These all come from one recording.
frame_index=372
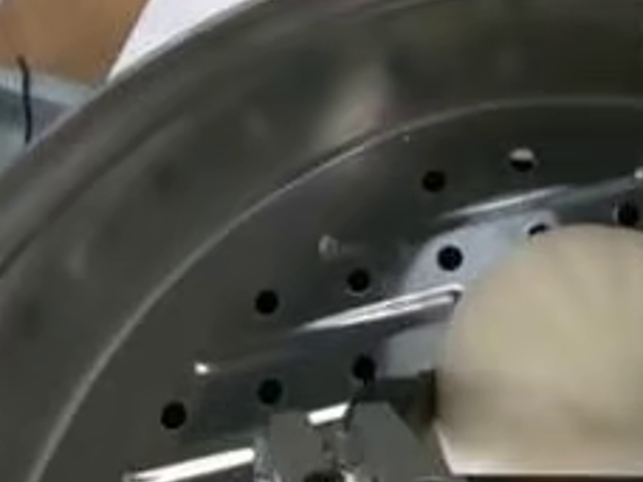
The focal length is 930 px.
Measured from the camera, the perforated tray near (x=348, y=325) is 25 cm away.
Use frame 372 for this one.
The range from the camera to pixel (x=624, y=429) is 21 cm.
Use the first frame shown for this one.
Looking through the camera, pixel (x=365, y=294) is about 25 cm away.
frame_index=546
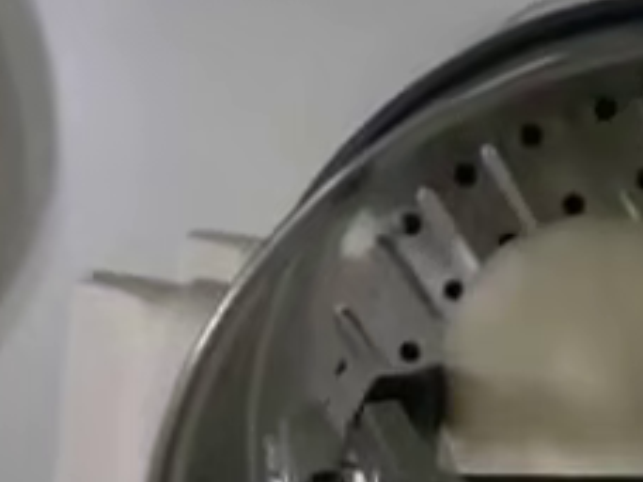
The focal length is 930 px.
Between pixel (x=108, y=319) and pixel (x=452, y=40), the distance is 21 cm.
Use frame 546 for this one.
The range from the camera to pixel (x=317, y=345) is 31 cm.
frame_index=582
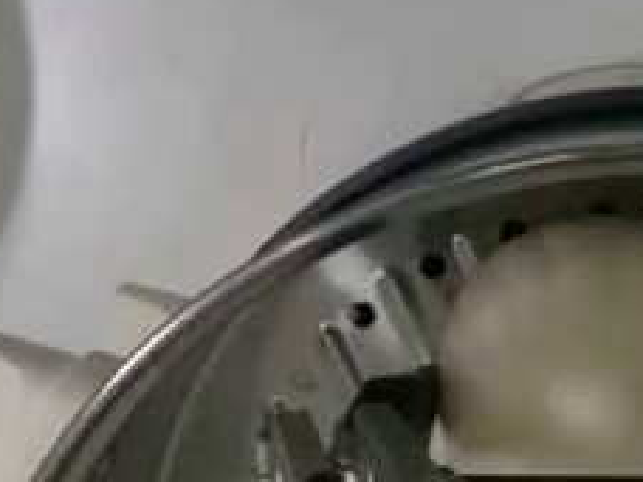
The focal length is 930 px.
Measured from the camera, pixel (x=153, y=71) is 41 cm away.
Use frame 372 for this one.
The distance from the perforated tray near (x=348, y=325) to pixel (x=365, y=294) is 1 cm.
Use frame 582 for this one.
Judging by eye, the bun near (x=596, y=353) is 21 cm from the camera.
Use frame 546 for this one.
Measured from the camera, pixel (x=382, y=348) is 30 cm away.
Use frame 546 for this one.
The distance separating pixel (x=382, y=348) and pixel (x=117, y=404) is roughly 8 cm.
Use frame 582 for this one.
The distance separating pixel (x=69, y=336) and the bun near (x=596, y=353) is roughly 29 cm.
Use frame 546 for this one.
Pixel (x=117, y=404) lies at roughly 27 cm from the camera.
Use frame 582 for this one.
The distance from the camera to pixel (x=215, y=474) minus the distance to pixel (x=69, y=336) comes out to -18 cm.
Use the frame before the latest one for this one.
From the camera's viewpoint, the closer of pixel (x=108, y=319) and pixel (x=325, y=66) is pixel (x=108, y=319).
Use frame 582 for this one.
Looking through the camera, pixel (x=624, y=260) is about 22 cm away.
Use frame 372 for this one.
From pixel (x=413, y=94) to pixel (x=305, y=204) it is 4 cm.
